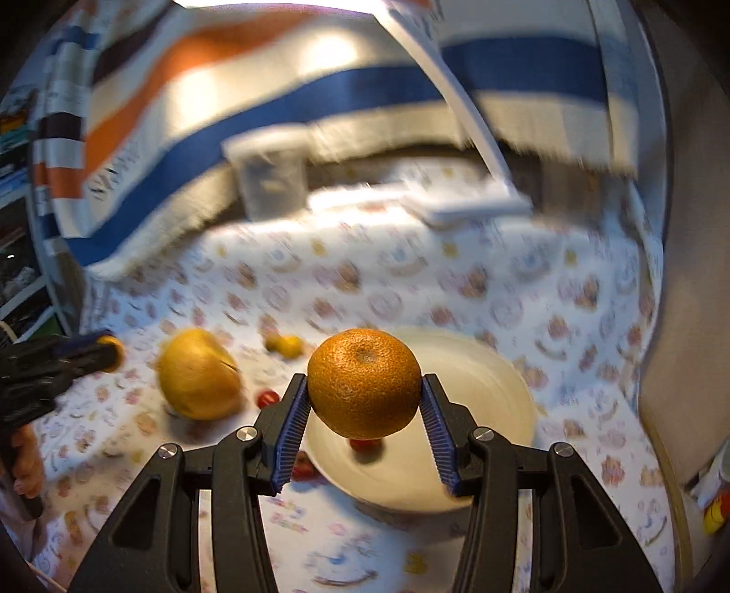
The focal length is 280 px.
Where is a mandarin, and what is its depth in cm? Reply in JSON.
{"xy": [364, 382], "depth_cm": 10.0}
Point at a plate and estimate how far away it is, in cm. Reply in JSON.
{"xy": [511, 392], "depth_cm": 22.1}
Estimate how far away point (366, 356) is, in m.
0.108
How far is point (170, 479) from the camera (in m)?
0.051
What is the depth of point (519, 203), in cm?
23.7
